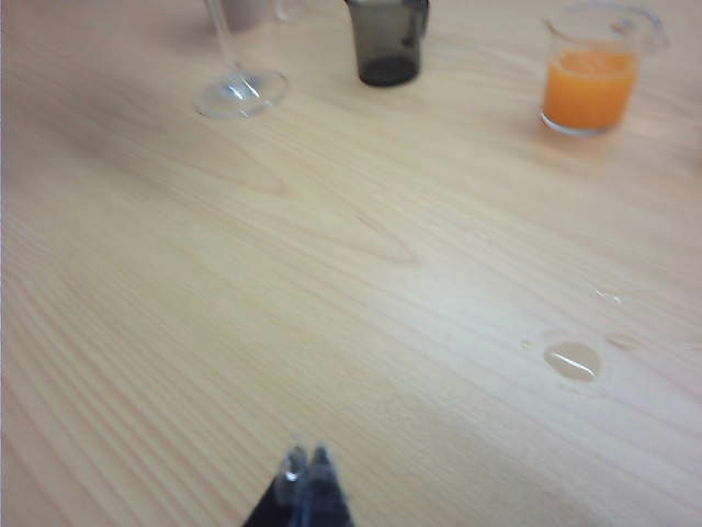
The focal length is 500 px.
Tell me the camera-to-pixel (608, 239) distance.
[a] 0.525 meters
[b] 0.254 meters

b

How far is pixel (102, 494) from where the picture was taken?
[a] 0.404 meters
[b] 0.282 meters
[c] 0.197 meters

c

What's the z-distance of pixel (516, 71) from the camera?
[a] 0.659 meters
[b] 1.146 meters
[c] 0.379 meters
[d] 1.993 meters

c

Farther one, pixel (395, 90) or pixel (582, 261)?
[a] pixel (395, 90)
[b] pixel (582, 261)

a

